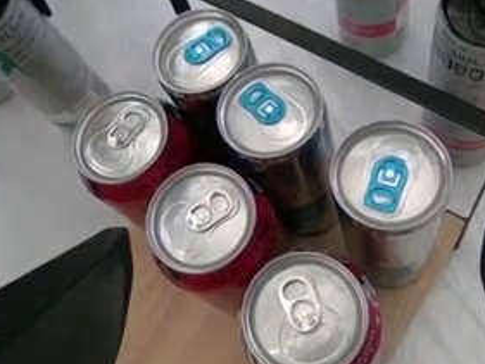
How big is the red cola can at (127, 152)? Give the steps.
Physical span ~ 5.9 cm
Endpoints: (96, 196), (162, 105)
Apparent span = sqrt((162 - 96)**2 + (196 - 105)**2) = 112 px
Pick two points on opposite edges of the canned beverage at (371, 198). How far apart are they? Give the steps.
Physical span ~ 4.8 cm
Endpoints: (332, 187), (441, 218)
Apparent span = sqrt((441 - 332)**2 + (218 - 187)**2) = 113 px
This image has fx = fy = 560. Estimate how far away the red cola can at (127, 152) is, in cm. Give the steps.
Depth = focal length * physical span / apparent span = 560 * 5.9 / 112 = 29.5 cm
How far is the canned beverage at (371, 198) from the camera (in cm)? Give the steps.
Depth = focal length * physical span / apparent span = 560 * 4.8 / 113 = 23.8 cm
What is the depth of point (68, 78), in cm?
42.4
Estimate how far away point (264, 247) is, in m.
0.27
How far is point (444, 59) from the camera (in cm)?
31.9
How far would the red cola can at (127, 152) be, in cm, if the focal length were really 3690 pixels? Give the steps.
Depth = focal length * physical span / apparent span = 3690 * 5.9 / 112 = 194.4 cm
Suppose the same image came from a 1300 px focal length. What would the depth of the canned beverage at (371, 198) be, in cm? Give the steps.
Depth = focal length * physical span / apparent span = 1300 * 4.8 / 113 = 55.2 cm
